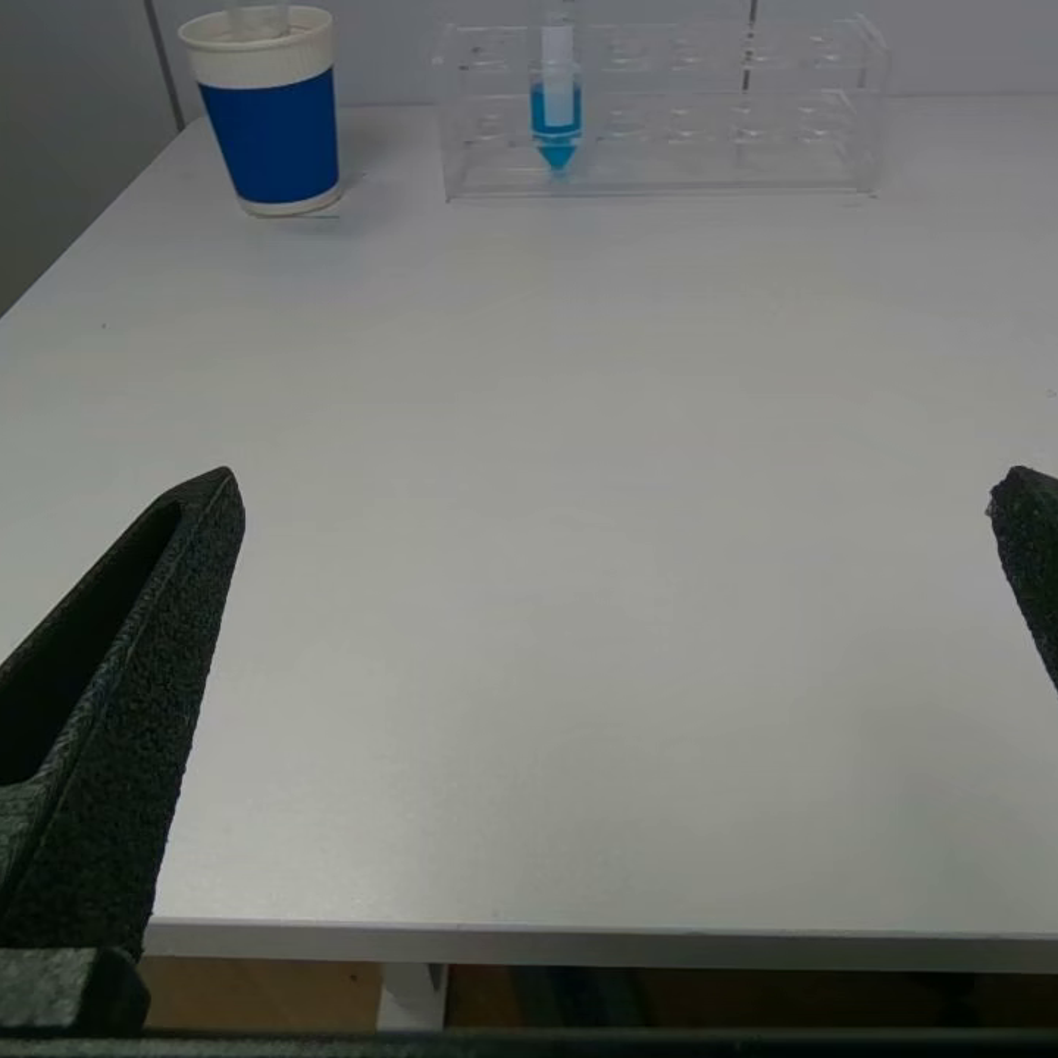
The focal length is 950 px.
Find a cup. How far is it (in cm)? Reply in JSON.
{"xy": [266, 78], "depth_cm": 47.7}
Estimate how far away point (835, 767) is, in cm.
24.5
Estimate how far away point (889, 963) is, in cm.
21.6
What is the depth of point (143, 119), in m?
0.721
